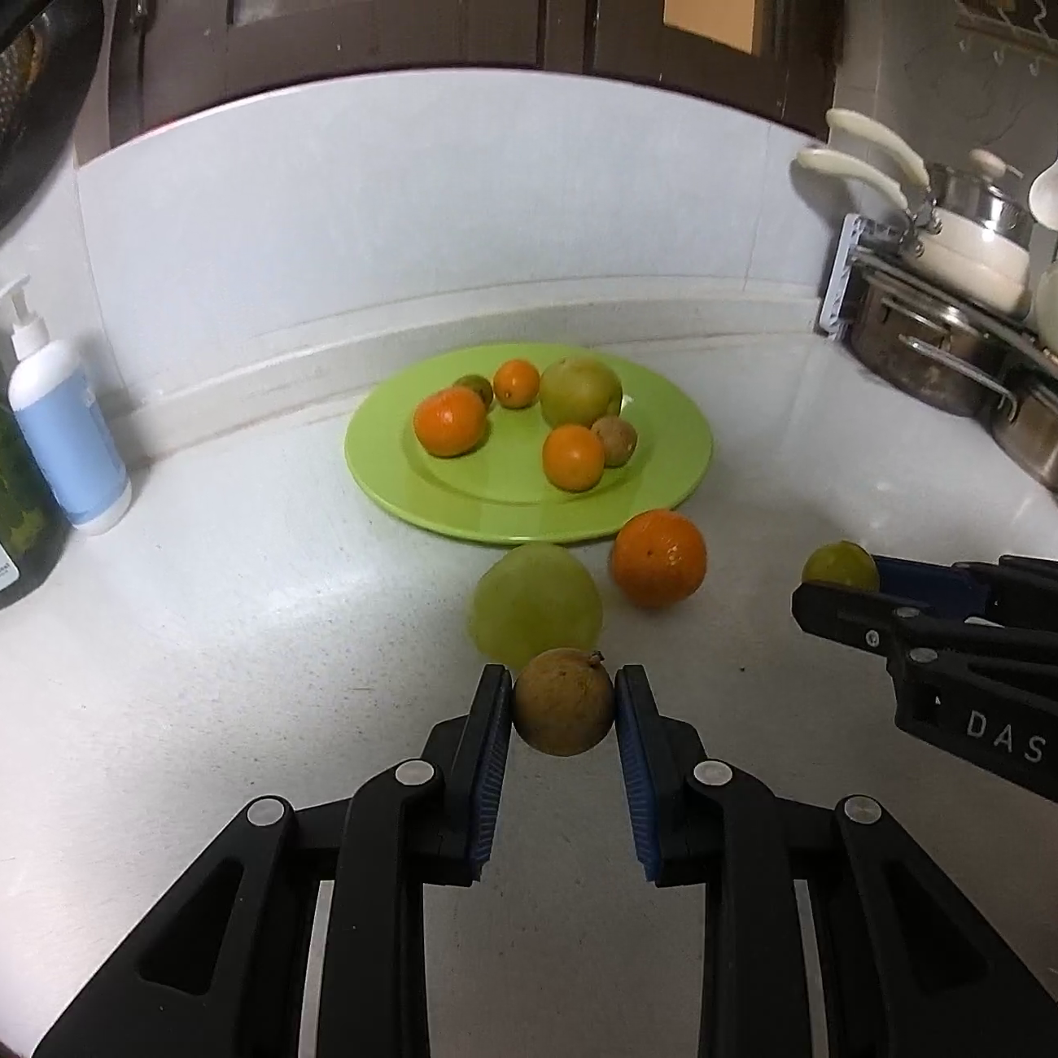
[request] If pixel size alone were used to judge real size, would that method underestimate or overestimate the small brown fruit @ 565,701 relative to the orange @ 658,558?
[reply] overestimate
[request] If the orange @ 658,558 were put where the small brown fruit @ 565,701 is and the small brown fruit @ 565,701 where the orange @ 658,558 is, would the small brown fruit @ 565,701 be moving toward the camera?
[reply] no
